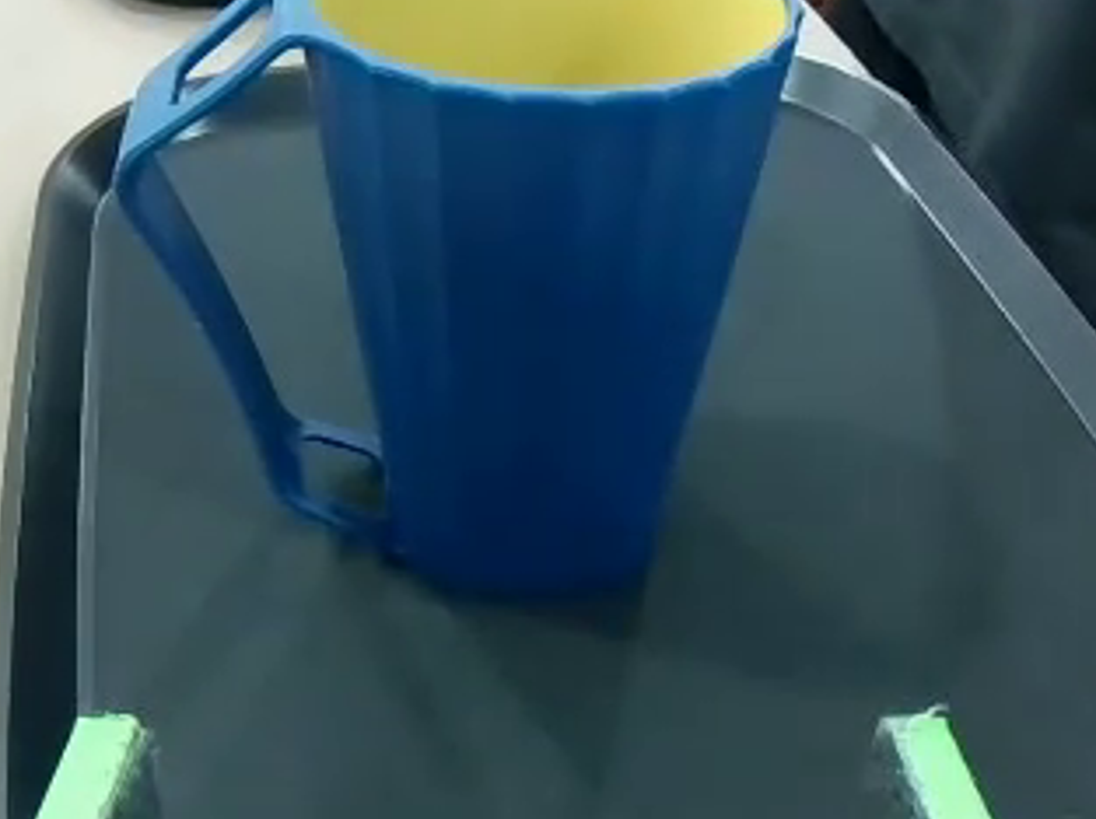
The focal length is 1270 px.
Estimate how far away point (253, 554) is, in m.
0.261
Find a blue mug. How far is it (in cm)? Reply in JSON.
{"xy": [540, 239], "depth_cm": 18.3}
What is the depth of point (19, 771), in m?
0.212
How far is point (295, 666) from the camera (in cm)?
24.2
